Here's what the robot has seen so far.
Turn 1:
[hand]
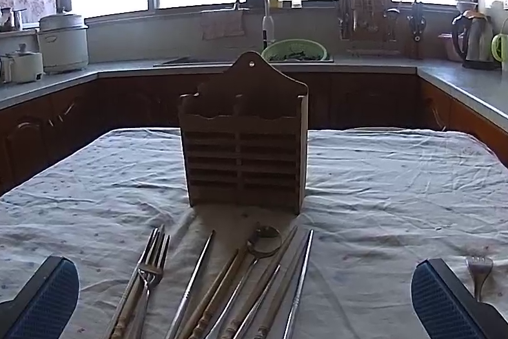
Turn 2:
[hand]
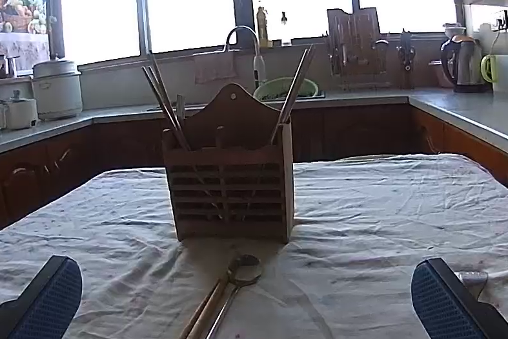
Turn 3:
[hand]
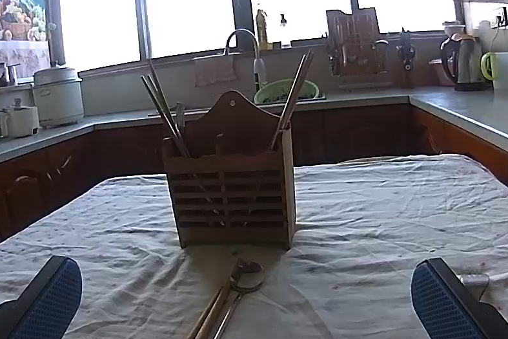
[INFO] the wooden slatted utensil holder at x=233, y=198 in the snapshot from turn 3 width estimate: 15 centimeters
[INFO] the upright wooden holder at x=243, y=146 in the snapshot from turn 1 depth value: 47 centimeters
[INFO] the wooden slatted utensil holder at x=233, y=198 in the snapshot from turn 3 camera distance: 47 centimeters
